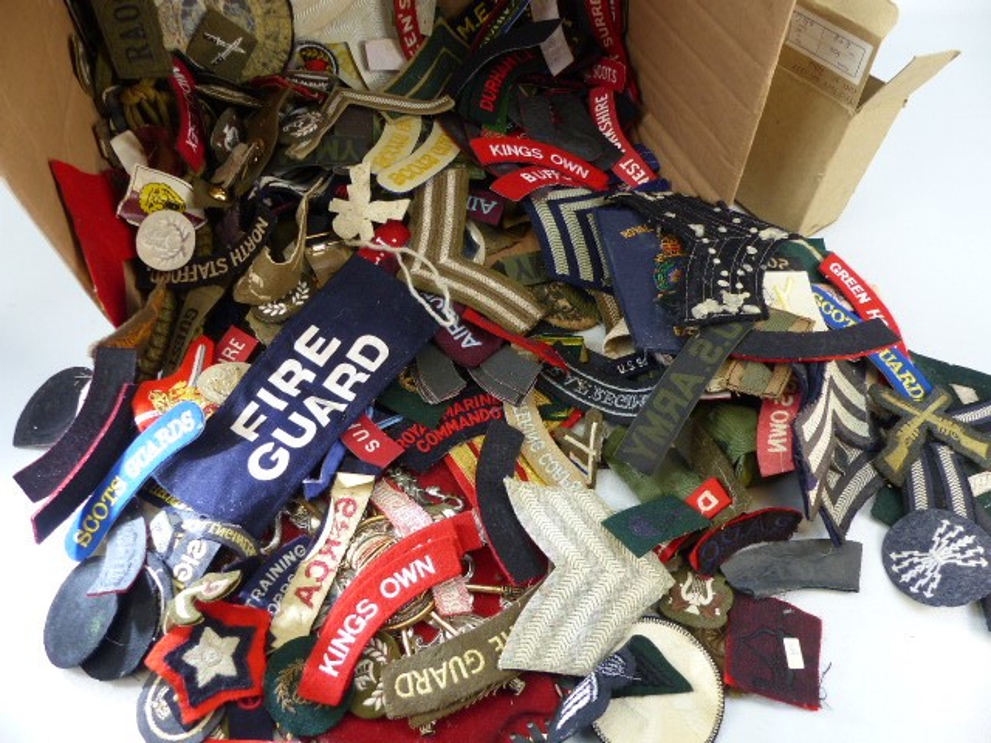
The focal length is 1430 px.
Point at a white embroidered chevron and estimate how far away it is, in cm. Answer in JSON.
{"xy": [576, 582], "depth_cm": 65.8}
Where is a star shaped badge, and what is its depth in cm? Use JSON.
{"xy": [212, 658], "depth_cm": 63.9}
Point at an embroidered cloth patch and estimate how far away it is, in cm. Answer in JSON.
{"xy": [301, 398], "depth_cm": 71.4}
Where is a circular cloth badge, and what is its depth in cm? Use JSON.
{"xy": [290, 695], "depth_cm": 63.7}
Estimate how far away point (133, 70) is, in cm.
74.8
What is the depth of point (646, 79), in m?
0.85
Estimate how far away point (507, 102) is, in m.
0.84
